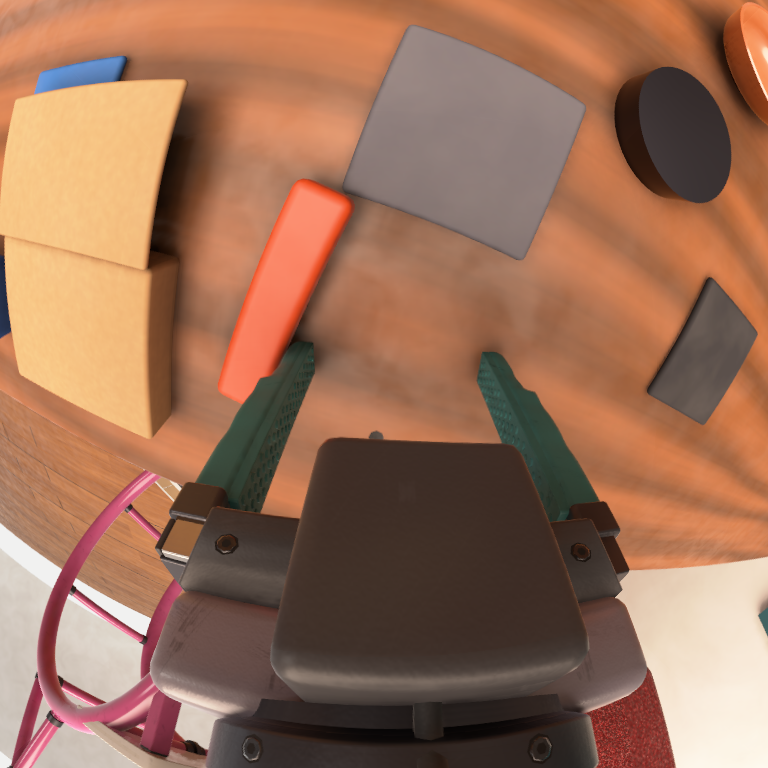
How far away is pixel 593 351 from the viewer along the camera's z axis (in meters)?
0.16

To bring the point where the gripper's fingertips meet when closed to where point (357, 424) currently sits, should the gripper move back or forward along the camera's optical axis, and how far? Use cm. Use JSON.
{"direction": "forward", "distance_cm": 2.0}

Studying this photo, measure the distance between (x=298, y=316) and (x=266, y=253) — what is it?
30mm

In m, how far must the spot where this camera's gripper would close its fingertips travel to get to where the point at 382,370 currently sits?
0.009

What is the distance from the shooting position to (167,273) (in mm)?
134

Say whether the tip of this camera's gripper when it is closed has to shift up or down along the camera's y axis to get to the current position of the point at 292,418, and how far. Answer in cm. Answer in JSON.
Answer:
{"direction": "down", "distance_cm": 2.4}

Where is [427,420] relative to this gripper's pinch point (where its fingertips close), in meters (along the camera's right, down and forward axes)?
(0.017, 0.031, 0.018)

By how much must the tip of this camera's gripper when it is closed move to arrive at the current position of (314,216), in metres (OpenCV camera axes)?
(-0.033, -0.052, -0.049)

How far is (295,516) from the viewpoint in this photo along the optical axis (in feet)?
0.76

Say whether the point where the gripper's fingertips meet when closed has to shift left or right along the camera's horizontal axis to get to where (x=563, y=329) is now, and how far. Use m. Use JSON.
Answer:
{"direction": "right", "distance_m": 0.083}

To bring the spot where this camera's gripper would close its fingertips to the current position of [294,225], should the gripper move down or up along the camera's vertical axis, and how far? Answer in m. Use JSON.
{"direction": "up", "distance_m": 0.050}

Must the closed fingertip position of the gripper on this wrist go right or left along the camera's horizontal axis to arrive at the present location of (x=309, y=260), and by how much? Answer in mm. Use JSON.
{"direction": "left", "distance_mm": 36}

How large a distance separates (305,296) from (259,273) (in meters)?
0.02

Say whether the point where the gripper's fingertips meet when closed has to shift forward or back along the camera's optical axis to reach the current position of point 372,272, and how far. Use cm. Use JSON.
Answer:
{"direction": "back", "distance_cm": 2.1}

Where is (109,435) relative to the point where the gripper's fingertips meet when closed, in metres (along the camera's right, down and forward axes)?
(-0.213, 0.050, 0.034)

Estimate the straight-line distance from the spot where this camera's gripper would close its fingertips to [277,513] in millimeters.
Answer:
147

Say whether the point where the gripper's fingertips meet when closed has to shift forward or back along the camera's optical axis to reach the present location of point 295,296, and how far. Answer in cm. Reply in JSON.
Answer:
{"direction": "back", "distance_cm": 3.3}

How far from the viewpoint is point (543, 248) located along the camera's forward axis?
0.14m

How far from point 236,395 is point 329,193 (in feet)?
0.34

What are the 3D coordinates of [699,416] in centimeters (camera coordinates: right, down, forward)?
(22.5, 2.3, 17.6)
